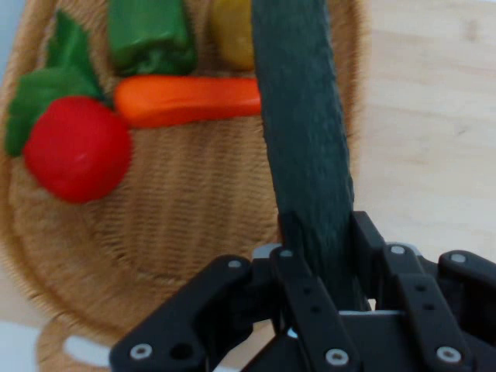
Side to side, the width of the round red tomato located at (78,147) is about 2.9 inches.
From the look of it, the wicker basket located at (97,263) is 14.8 inches from the camera.
